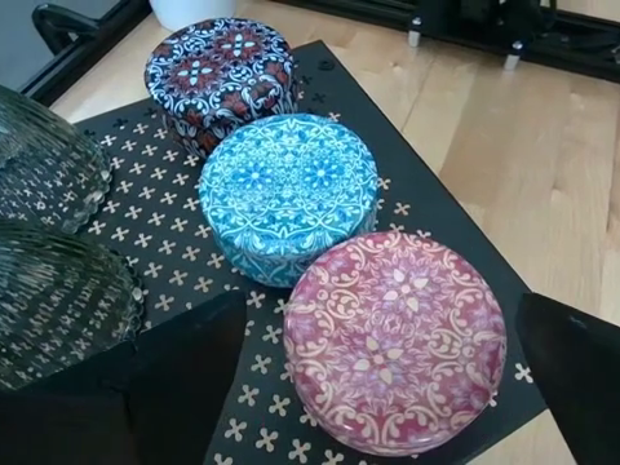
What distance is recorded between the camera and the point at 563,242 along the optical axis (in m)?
0.316

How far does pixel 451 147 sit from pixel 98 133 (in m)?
0.284

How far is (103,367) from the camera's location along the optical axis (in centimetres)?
6.7

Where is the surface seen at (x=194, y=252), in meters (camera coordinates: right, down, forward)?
(-0.048, 0.008, 0.178)

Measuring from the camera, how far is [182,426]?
0.250ft

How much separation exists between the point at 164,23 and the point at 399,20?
0.265 meters

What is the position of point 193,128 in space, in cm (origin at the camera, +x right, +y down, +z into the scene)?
(-4.7, -4.2, 17.2)

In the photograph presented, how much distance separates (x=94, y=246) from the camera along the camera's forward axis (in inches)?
6.37

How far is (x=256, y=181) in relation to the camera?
14.7 centimetres

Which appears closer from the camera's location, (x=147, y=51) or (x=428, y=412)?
(x=428, y=412)

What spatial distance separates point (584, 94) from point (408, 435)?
0.431 meters

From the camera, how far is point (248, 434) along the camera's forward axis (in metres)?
0.140

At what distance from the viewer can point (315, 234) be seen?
134mm

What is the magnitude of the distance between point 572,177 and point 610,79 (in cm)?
14.4

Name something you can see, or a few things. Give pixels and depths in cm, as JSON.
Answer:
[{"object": "blue tin", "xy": [288, 191], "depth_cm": 14.4}, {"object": "purple tin", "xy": [221, 71], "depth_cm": 17.2}, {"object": "pink tin", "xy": [395, 339], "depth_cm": 11.3}]

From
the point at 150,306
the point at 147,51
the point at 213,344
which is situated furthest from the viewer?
the point at 147,51

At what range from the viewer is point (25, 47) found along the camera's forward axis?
0.474m

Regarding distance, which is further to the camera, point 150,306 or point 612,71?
point 612,71
